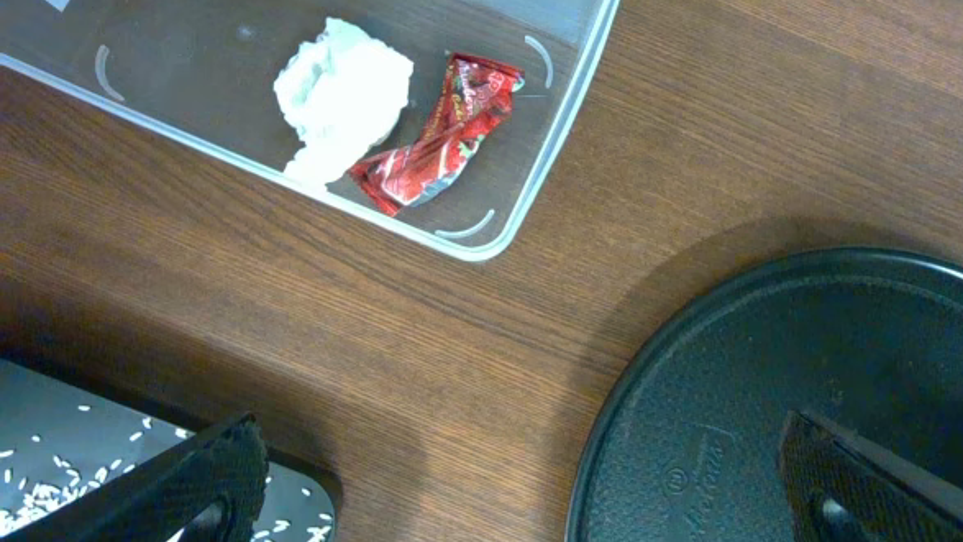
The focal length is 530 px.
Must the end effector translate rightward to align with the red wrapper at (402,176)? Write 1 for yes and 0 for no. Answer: 0
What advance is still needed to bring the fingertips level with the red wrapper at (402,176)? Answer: Around 8.4 in forward.
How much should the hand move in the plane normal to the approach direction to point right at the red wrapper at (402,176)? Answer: It's 2.7 in left and 0.8 in down.
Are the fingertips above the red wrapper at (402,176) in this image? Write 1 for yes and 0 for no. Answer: 0.
